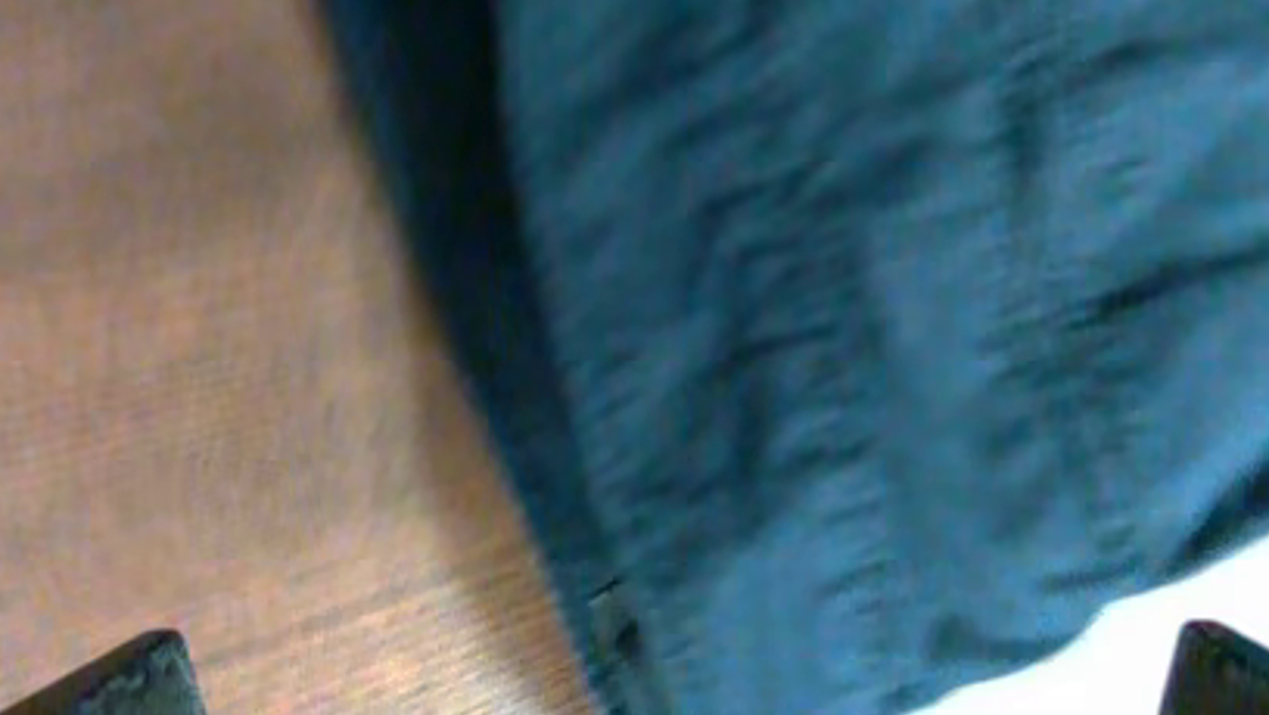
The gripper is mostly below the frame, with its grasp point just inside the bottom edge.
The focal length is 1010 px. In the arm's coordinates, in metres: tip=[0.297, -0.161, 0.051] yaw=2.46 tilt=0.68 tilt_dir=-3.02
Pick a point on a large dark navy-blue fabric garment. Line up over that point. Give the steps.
Large dark navy-blue fabric garment: at (1021, 132)
Going straight down, the gripper lands at: (471, 549)
Gap right in the image ~ 0.098 m
Gap up in the image ~ 0.072 m
Image right, in the arm's axes = (cos(yaw), sin(yaw)) = (cos(2.46), sin(2.46)) = (-0.777, 0.630)
Image up, in the arm's axes = (-sin(yaw), cos(yaw)) = (-0.630, -0.777)
Move = gap right * image right + gap up * image up = 0.098 * (-0.777, 0.630) + 0.072 * (-0.630, -0.777) = (-0.122, 0.006) m
New position = tip + move = (0.297, -0.161) + (-0.122, 0.006) = (0.175, -0.155) m
Distance to move = sqrt((-0.122)**2 + 0.006**2) = 0.122 m
Lined up before the move (within 0.02 m)? 0.122 >= 0.02, so no
